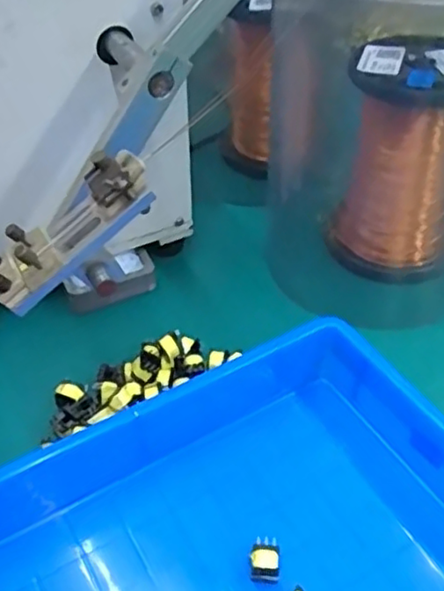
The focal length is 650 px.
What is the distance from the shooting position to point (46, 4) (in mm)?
452

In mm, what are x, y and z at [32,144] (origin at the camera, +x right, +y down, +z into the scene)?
(-154, -122, 516)

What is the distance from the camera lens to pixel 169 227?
65.0cm

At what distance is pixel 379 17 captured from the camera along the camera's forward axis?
1.939 ft

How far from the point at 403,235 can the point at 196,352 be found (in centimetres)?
23.9

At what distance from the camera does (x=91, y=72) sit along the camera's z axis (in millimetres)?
512

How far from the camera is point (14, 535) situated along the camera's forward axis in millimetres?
460

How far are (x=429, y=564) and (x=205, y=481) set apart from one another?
0.161 m

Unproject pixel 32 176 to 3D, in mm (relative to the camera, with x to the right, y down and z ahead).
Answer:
(-160, -100, 541)

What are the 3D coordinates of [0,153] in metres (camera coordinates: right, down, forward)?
(-0.175, -0.112, 0.504)

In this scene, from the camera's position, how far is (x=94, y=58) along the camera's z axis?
1.658ft

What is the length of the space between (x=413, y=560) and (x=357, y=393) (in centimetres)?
12.3

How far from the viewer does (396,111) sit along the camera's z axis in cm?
57.7

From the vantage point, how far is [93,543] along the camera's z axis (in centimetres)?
46.0

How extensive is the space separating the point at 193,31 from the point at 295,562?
375 millimetres

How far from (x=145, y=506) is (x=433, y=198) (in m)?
0.381

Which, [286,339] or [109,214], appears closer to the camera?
[109,214]

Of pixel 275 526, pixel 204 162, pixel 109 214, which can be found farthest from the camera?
pixel 204 162

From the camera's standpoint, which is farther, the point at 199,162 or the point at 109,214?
the point at 199,162

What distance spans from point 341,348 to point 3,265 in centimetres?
26.5

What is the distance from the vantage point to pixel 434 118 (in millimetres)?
578

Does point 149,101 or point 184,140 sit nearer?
point 149,101

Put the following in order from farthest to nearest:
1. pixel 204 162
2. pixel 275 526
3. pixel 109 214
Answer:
pixel 204 162 → pixel 275 526 → pixel 109 214
